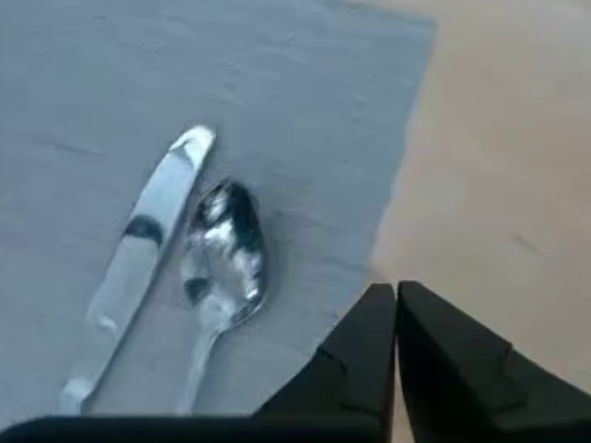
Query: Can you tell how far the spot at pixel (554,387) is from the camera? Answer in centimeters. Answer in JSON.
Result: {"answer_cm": 6.1}
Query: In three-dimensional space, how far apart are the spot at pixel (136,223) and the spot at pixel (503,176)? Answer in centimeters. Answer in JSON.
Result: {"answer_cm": 14.6}
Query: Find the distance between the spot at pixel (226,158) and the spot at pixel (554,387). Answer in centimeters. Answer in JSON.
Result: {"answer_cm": 16.8}
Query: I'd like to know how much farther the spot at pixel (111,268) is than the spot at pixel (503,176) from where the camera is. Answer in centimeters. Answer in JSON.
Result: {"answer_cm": 3.5}
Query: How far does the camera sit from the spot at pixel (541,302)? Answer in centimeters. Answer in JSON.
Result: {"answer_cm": 18.1}
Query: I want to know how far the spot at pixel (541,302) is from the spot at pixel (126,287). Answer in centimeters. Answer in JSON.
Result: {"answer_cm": 16.1}
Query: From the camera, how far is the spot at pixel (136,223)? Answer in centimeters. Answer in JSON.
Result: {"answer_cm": 22.0}
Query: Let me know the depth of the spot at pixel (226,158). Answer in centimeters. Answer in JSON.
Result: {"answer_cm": 21.2}
